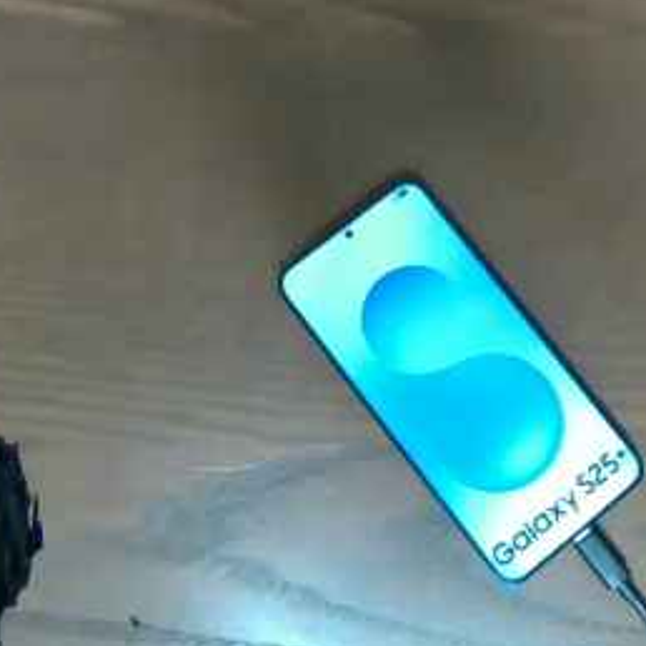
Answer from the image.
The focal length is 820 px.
3 cm wide hole, the phone @ (514, 444) pass or not
1: Yes 2: No
2
How long is the phone @ (514, 444), measured along its longest visible side?
1: 16 cm 2: 24 cm
1
How far from the camera would you say the phone @ (514, 444) is?
1: 328 cm 2: 152 cm 3: 33 cm 4: 71 cm
3
